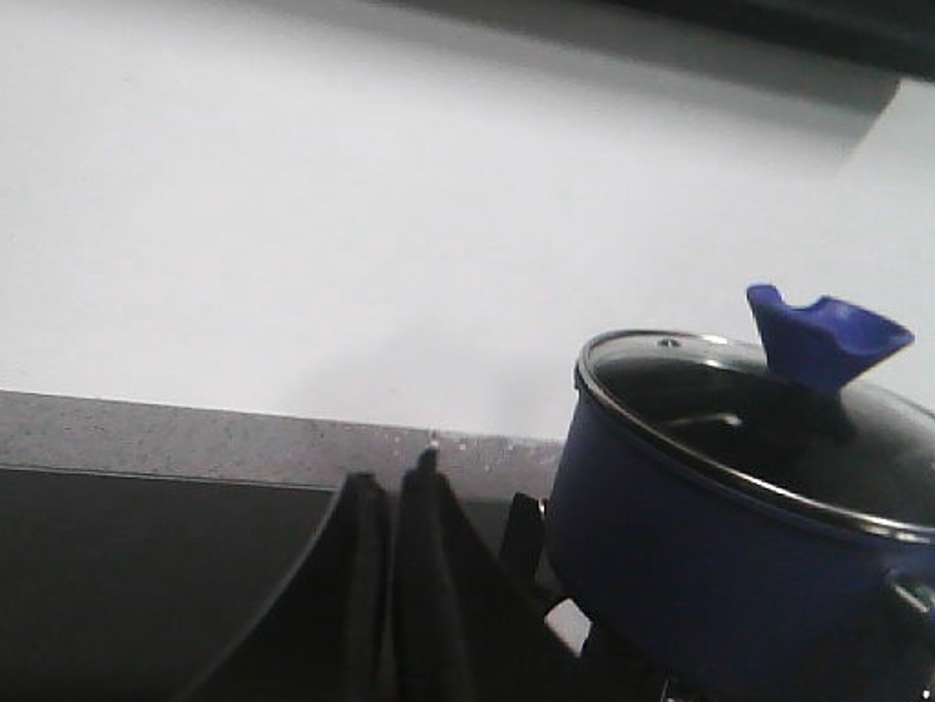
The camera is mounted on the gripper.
Q: lateral offset of the pot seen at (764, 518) from the end effector's fingertips.
[A] 12 cm right
[B] 12 cm left
[A] 12 cm right
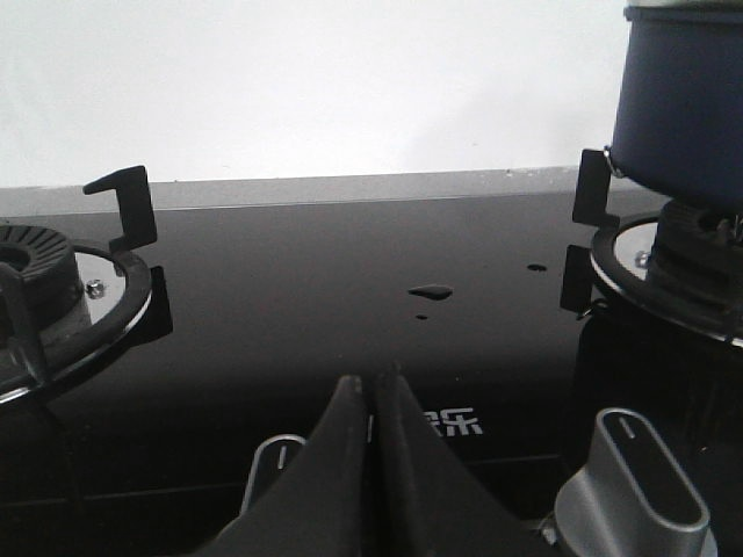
Q: lateral offset of the grey control knob from the end effector's fingertips.
[A] 7 cm right
[B] 7 cm left
[A] 7 cm right
